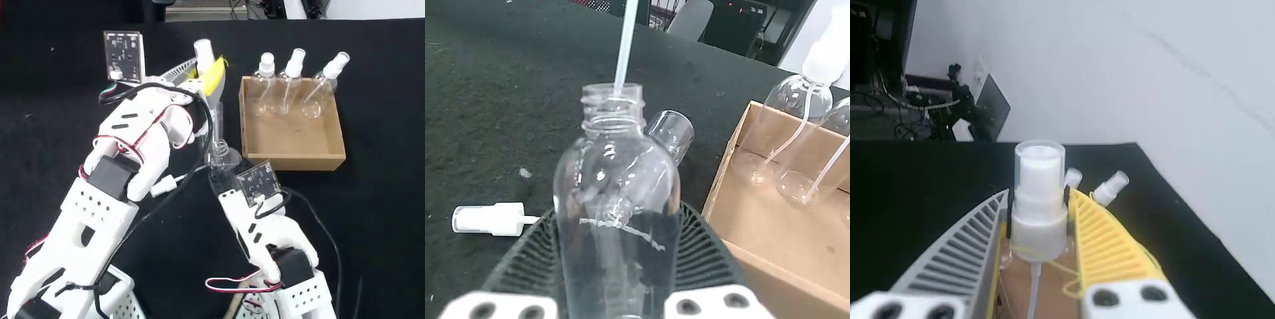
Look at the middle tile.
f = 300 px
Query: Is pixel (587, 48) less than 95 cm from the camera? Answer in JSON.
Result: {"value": true}
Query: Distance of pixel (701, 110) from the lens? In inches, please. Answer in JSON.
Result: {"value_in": 14}
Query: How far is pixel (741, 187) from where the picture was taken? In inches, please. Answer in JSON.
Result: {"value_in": 11}
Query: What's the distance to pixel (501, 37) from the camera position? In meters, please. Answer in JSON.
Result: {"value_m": 0.39}
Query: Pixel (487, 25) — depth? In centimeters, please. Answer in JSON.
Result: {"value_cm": 41}
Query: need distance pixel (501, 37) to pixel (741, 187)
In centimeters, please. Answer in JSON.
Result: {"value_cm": 35}
